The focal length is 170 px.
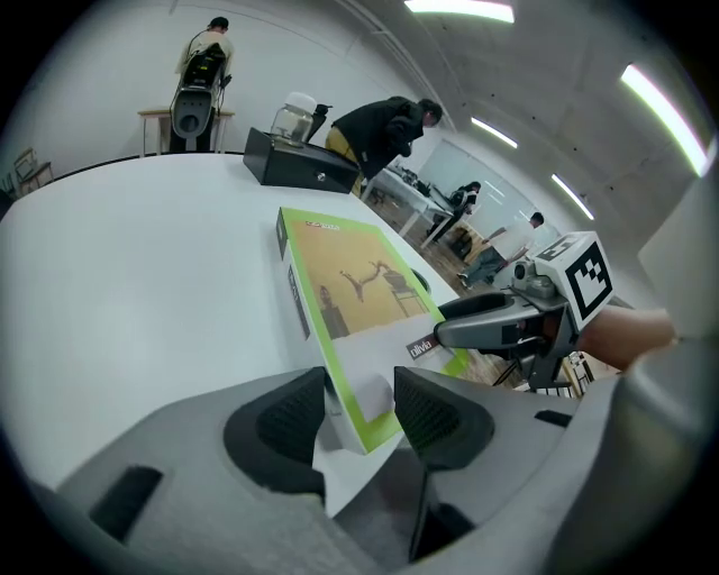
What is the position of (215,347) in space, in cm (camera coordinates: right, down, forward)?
(-10.9, 4.7, 10.1)

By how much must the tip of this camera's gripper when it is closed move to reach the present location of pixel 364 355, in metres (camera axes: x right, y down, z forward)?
(-0.004, -0.001, 0.011)

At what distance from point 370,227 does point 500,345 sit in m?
0.236

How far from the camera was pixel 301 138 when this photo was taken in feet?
0.941

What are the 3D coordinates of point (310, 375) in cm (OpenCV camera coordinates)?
(-2.9, 5.4, 9.2)

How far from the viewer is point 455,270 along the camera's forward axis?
304.7 centimetres

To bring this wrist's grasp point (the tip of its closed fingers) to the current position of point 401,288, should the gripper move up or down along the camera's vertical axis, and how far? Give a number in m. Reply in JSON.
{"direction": "up", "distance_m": 0.050}

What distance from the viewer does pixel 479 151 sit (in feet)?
11.225

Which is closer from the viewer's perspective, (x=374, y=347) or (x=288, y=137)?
(x=374, y=347)

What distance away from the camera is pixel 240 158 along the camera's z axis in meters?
0.304

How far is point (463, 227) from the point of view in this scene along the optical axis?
369.6 centimetres

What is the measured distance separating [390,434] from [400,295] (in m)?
0.134

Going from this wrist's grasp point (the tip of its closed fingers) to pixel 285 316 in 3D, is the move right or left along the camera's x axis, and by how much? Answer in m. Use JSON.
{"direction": "left", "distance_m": 0.076}

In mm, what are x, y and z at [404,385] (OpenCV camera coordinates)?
(24, 55, 82)

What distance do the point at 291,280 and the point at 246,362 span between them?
82 mm

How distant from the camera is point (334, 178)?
1.207ft

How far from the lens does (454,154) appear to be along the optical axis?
12.858 ft

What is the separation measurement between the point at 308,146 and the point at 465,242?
456.0 centimetres

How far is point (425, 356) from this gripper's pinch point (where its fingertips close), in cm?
6.1

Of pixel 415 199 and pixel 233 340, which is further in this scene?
pixel 415 199

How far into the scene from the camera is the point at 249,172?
0.279 m

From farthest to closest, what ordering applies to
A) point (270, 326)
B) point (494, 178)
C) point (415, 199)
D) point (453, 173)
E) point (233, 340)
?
point (453, 173) → point (494, 178) → point (415, 199) → point (270, 326) → point (233, 340)

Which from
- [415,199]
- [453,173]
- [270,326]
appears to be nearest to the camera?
[270,326]

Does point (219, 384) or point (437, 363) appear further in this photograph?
point (437, 363)

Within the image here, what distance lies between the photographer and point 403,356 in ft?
0.441

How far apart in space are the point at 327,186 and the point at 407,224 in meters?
1.568

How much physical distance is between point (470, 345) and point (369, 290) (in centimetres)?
10.9
